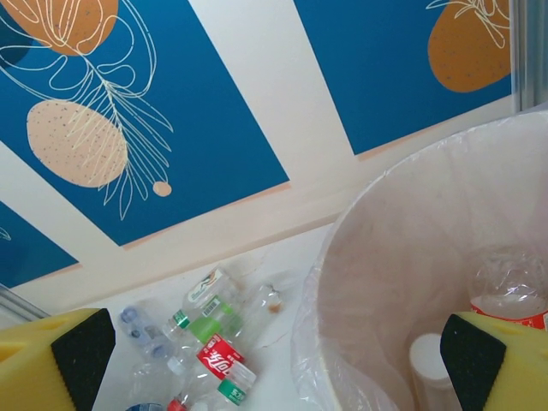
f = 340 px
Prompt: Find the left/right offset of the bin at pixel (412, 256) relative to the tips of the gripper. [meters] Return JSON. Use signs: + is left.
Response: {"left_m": -0.123}

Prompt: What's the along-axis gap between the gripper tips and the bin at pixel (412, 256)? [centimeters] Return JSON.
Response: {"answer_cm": 18.2}

